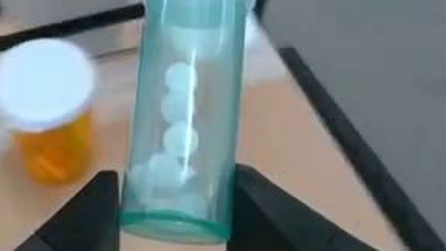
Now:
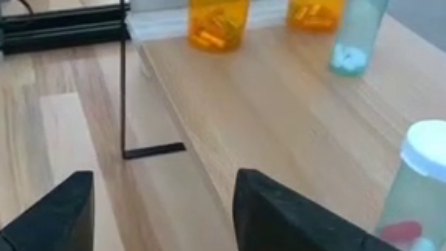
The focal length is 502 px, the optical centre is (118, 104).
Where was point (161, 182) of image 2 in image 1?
hidden
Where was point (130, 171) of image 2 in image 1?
hidden
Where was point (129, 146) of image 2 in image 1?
hidden
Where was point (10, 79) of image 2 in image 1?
out of view
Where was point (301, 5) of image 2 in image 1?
hidden
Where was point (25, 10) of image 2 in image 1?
out of view
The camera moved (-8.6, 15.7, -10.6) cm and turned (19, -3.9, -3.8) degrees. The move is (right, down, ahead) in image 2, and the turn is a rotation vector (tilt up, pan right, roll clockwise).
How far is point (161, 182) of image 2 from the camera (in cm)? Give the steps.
Match in image 1: hidden, so can't triangulate
Depth ≈ 44.6 cm
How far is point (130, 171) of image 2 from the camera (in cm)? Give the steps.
Match in image 1: hidden, so can't triangulate
Depth ≈ 45.8 cm
